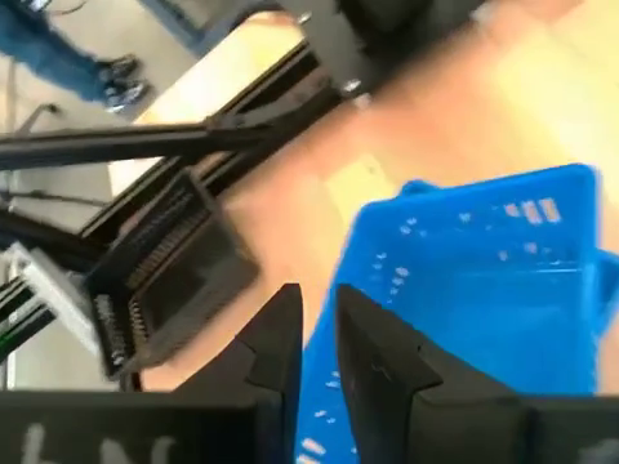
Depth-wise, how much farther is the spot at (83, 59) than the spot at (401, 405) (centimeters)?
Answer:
162.9
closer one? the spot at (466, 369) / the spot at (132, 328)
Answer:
spot at (466, 369)
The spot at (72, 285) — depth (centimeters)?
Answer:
36.6
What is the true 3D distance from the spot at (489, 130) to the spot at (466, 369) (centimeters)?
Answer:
25.9
